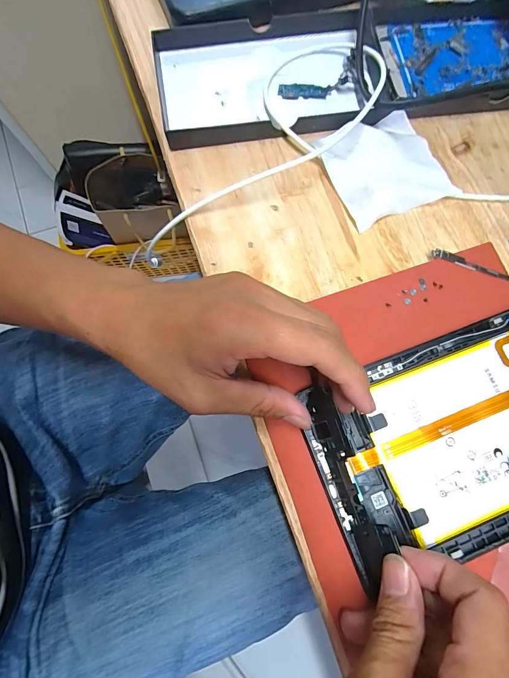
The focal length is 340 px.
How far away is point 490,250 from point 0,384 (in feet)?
1.456

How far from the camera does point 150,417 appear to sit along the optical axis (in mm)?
366

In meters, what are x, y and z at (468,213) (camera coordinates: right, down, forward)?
(0.166, -0.095, 0.249)

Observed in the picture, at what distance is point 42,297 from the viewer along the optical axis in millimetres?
202

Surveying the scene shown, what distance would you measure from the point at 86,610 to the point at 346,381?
0.953ft

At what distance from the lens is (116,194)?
0.859m

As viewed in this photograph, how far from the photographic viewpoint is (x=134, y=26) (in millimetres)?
335

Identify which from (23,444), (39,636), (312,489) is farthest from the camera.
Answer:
(23,444)

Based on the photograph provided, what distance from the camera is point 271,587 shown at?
246mm

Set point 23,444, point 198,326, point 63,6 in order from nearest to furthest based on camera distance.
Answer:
point 198,326 → point 23,444 → point 63,6

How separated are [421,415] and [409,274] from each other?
3.86 inches

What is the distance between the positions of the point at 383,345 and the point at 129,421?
10.64 inches

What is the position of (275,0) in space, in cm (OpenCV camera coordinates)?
(2.1, -27.8, 29.7)

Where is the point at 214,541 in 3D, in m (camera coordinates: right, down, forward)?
(-0.030, 0.165, 0.269)

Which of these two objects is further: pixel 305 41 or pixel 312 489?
pixel 305 41

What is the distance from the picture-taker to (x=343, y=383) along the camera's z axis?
15.3 cm

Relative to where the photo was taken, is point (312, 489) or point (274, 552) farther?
point (274, 552)

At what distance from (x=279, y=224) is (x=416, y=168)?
0.115m

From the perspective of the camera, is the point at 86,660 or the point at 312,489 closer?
the point at 312,489

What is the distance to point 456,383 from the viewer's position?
202mm

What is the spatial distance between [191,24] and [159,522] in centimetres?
42.1

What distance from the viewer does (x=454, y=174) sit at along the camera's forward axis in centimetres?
25.9

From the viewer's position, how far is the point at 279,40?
0.305 metres
